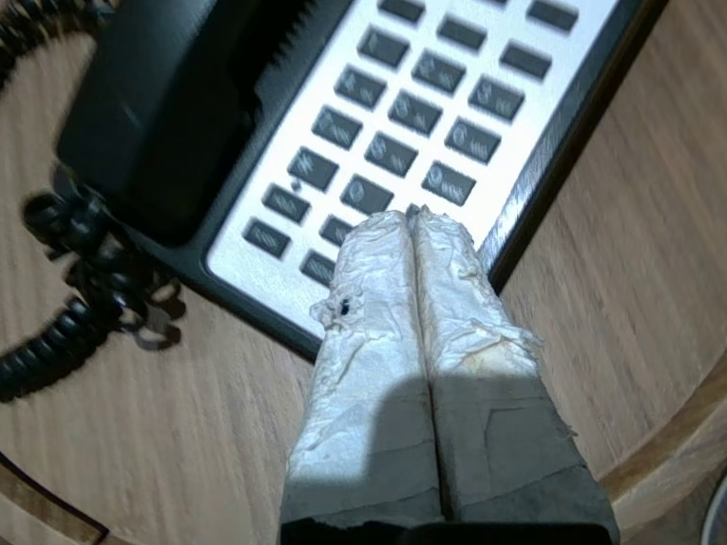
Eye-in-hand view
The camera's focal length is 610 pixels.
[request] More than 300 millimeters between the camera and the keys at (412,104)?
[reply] No.
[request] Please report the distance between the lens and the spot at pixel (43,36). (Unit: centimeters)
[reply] 26.0 centimeters.
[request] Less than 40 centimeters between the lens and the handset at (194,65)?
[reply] Yes.
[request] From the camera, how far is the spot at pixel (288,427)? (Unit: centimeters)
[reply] 20.7 centimeters.
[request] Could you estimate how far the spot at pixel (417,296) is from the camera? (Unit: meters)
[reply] 0.098 meters.
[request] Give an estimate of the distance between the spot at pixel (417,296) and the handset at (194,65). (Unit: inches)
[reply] 4.5 inches.
